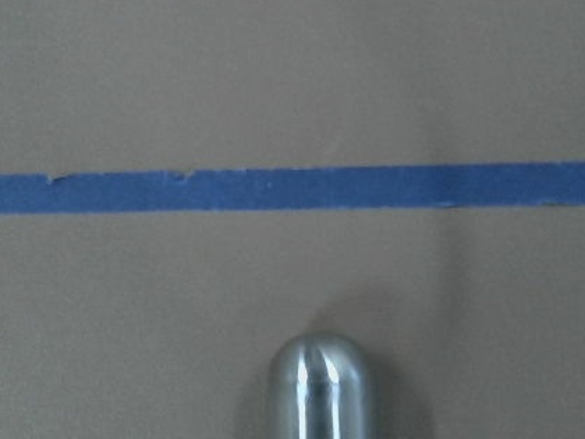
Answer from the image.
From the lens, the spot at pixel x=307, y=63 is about 15.4 cm away.
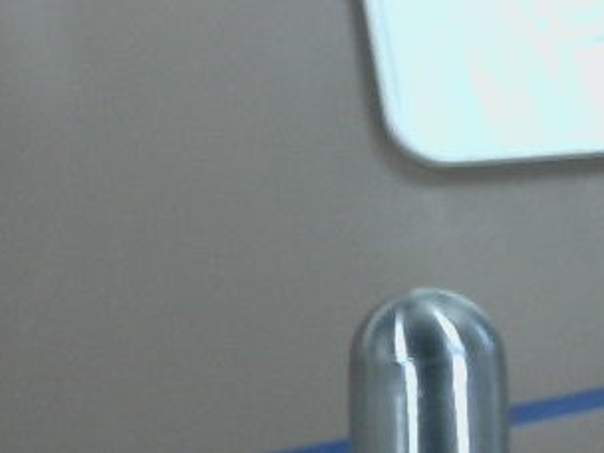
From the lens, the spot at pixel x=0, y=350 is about 43.0 cm away.
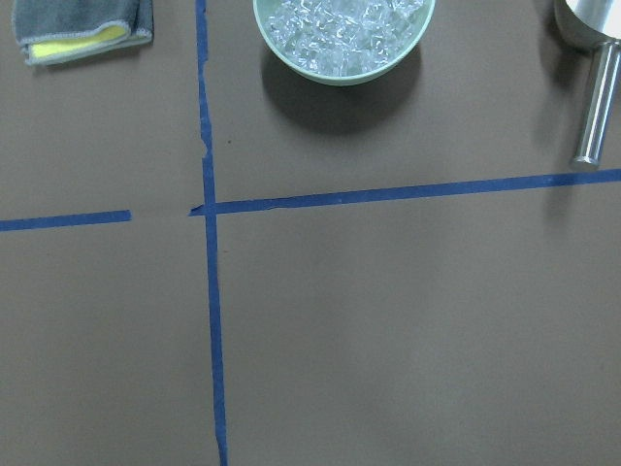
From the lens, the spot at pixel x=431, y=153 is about 37.2 cm away.
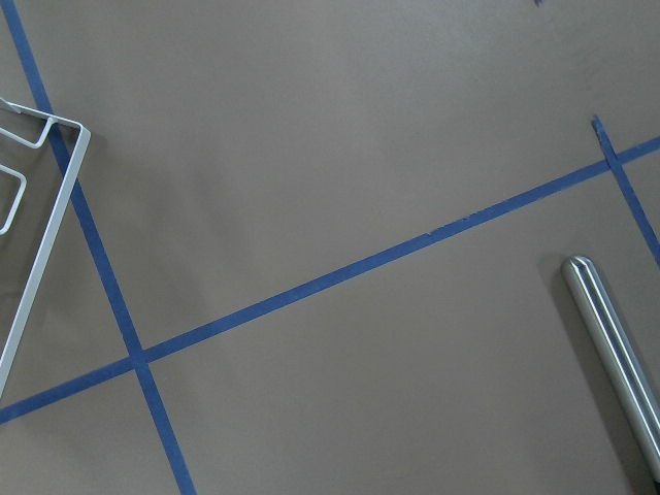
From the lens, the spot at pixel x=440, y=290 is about 36.9 cm away.
